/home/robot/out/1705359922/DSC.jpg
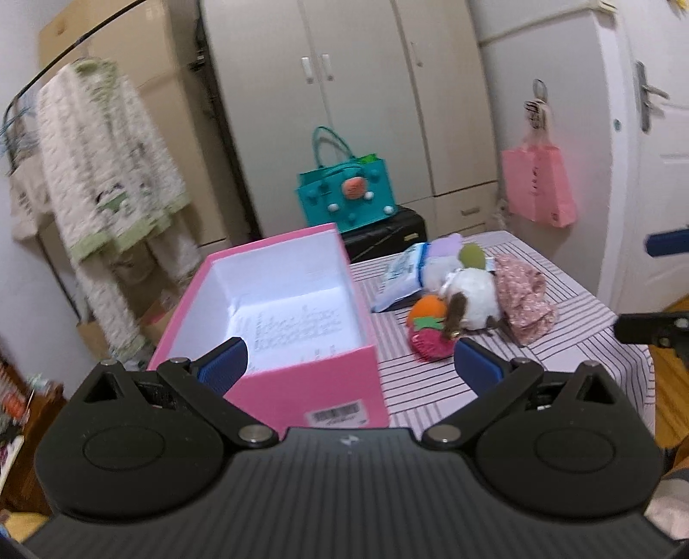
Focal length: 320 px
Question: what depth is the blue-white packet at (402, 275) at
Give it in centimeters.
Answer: 43.2cm

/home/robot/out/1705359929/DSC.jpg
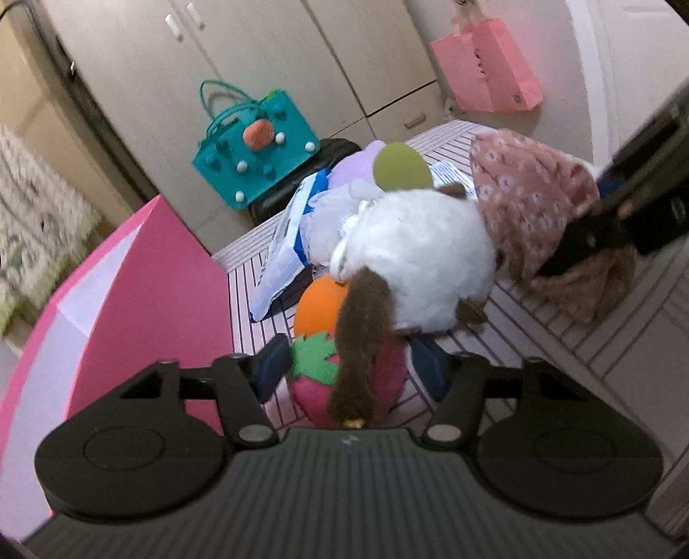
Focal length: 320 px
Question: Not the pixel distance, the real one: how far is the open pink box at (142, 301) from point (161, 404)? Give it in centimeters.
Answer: 10.5cm

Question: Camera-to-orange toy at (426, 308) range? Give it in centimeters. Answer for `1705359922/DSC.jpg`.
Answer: 35.8cm

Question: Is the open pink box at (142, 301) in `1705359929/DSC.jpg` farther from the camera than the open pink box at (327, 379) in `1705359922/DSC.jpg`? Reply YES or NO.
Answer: NO

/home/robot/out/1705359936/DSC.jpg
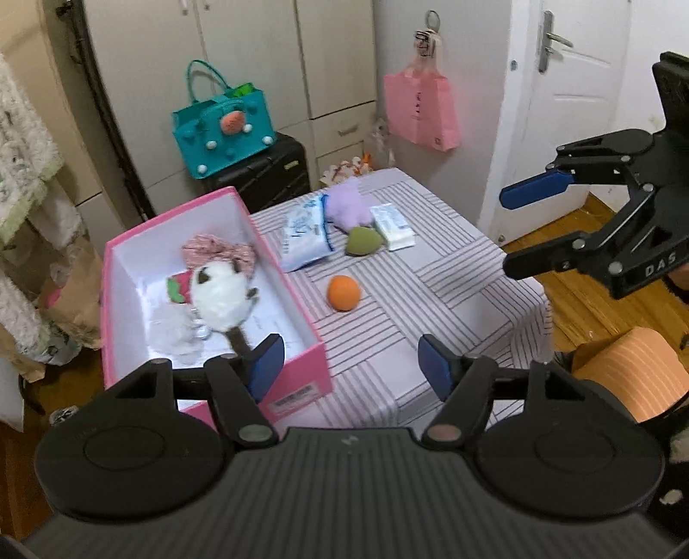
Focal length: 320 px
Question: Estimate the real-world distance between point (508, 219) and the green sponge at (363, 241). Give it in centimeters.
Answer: 100.1cm

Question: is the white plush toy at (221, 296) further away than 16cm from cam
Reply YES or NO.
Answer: YES

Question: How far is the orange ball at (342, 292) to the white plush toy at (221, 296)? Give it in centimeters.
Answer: 13.9cm

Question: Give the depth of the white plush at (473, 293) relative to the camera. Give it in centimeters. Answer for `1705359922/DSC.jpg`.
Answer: 32.1cm

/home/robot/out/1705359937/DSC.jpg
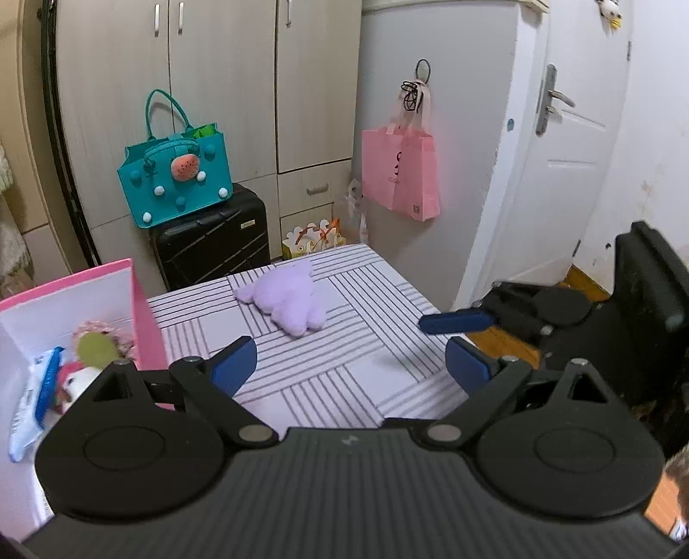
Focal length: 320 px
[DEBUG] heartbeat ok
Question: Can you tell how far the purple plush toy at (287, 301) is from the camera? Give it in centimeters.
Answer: 34.4cm

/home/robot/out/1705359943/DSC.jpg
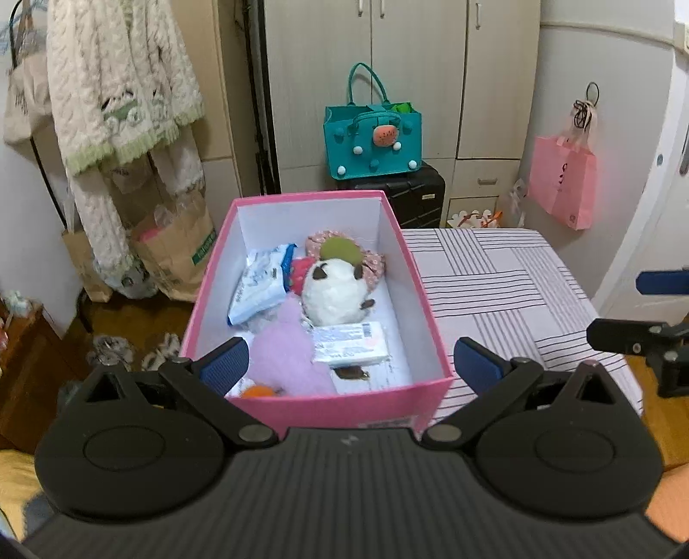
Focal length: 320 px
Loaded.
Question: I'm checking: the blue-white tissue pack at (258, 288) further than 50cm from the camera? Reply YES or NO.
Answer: NO

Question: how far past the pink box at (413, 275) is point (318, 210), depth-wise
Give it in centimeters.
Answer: 11.9cm

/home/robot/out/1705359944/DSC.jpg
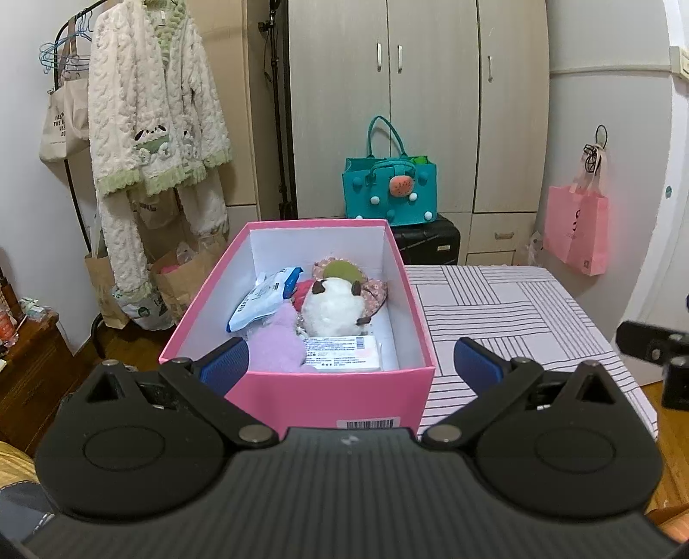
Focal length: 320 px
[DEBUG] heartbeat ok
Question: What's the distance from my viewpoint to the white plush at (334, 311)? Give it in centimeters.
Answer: 33.8cm

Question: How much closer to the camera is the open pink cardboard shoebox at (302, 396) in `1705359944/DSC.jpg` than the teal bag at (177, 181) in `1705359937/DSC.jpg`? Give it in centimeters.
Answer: 51.0cm

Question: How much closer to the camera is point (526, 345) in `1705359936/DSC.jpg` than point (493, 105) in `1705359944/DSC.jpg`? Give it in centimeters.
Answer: 61.4cm

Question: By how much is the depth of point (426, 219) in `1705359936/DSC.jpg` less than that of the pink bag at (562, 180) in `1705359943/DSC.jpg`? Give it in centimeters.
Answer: 38.4cm

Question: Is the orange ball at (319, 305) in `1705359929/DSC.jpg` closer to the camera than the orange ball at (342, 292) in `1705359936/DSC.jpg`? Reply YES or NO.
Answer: YES

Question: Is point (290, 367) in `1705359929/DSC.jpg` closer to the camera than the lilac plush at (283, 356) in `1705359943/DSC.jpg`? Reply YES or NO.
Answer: YES

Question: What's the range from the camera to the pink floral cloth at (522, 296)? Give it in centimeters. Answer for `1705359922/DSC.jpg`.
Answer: 28.8cm

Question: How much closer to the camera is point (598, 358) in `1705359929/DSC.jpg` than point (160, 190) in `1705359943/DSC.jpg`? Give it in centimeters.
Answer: 96.9cm

